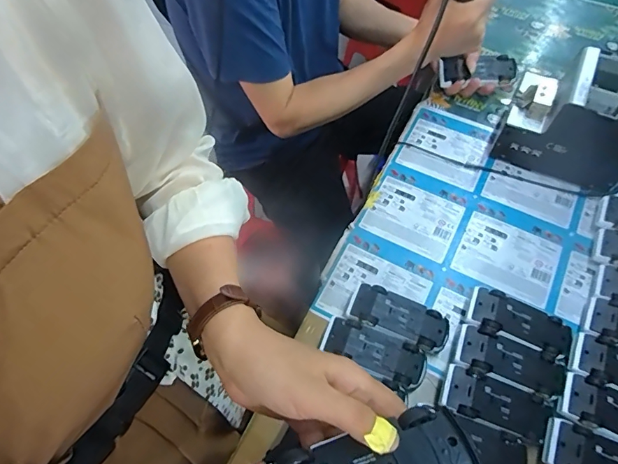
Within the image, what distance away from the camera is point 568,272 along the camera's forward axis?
22.92 inches

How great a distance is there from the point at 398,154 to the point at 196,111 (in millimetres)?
440

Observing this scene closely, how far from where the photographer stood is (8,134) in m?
0.164

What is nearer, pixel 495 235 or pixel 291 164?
pixel 495 235

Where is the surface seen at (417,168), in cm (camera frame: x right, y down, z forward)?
(17.9, -10.5, 68.9)

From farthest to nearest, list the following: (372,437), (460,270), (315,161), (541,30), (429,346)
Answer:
(315,161) → (541,30) → (460,270) → (429,346) → (372,437)

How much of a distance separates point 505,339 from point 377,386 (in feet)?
1.019

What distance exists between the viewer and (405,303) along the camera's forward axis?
0.541m

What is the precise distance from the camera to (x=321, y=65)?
0.826 metres

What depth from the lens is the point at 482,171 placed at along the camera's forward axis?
2.194 ft

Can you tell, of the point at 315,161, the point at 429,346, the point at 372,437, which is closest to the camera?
the point at 372,437

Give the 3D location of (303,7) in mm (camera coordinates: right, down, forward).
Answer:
(-10, -389, 721)

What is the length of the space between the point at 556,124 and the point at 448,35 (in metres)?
0.197

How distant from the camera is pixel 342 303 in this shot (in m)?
0.579

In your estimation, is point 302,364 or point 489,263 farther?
point 489,263

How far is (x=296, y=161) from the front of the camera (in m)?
1.006

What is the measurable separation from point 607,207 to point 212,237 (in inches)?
22.18

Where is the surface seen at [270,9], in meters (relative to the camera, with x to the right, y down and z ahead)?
(-0.055, -0.317, 0.593)

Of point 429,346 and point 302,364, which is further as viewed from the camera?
point 429,346

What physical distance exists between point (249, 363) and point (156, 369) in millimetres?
110

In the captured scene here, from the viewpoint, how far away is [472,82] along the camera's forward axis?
0.715 metres

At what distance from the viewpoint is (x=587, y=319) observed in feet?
1.701

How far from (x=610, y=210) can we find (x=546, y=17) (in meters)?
0.485
